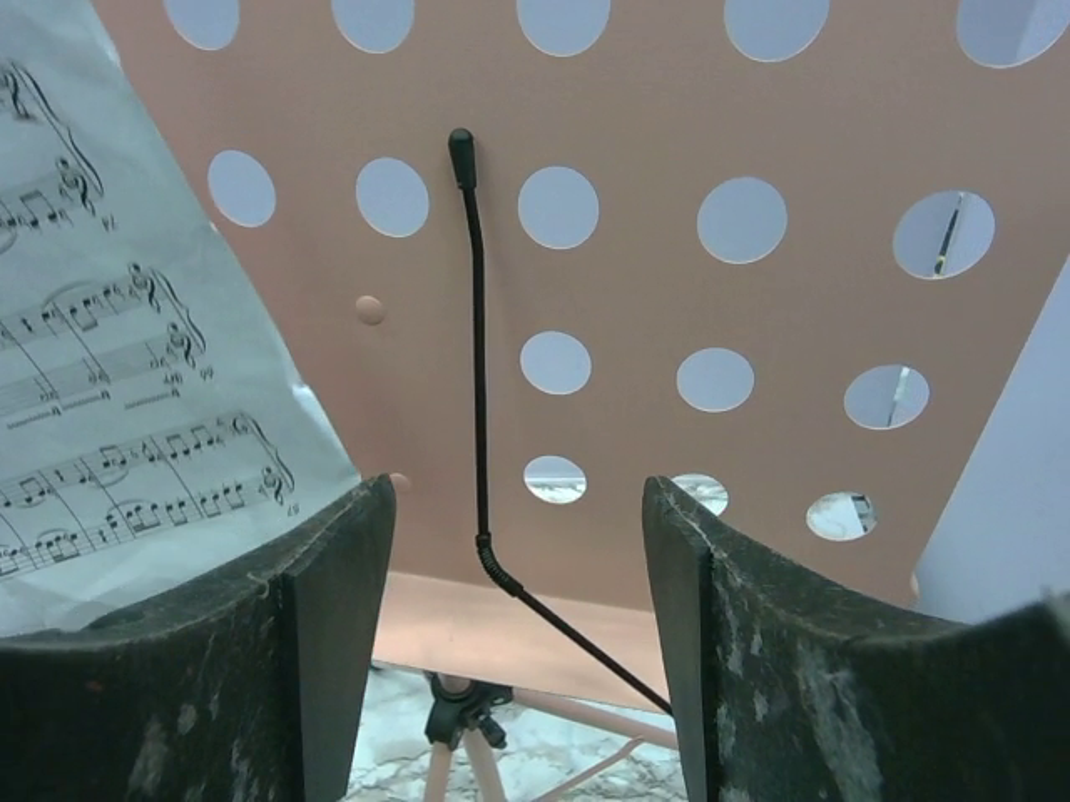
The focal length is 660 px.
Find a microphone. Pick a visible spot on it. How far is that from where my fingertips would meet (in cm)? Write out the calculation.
Where the fingertips would meet: at (514, 492), depth ~ 14.9 cm
Microphone: at (462, 142), depth ~ 14.2 cm
Ahead = object depth - fingertip depth = 14.2 - 14.9 = -0.7 cm
Right of the fingertips ~ -1.1 cm
Down from the fingertips ~ -7.7 cm
Distance = sqrt(ahead**2 + right**2 + down**2) = sqrt((-0.7)**2 + (-1.1)**2 + (-7.7)**2) = 7.8 cm
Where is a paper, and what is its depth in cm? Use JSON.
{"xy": [106, 308], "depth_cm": 15.0}
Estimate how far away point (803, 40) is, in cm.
12.1
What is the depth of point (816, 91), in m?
0.124
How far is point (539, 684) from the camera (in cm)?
21.5
